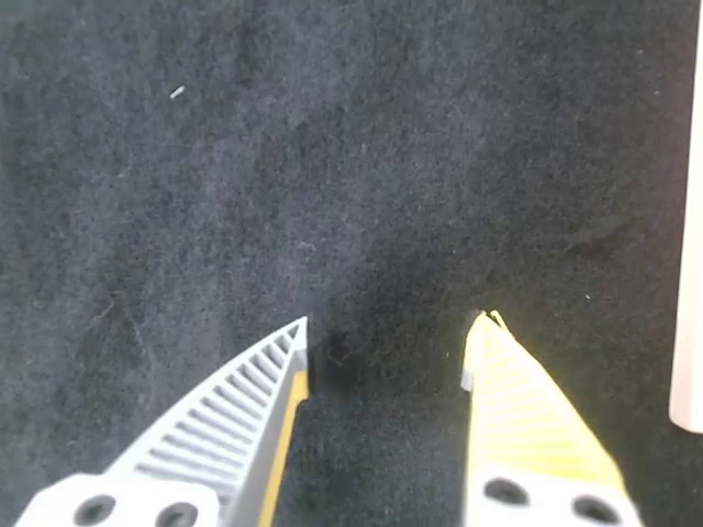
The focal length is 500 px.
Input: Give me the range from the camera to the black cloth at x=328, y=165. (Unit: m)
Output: Approx. 0.129 metres.
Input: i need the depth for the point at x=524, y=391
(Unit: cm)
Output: Approx. 9.7 centimetres.
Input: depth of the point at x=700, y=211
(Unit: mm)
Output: Approx. 126 millimetres.
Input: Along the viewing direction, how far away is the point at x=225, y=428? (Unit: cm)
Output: Approx. 9.1 centimetres.
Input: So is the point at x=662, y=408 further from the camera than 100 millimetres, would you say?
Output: Yes.
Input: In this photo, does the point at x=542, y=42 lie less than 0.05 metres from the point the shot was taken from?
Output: No.
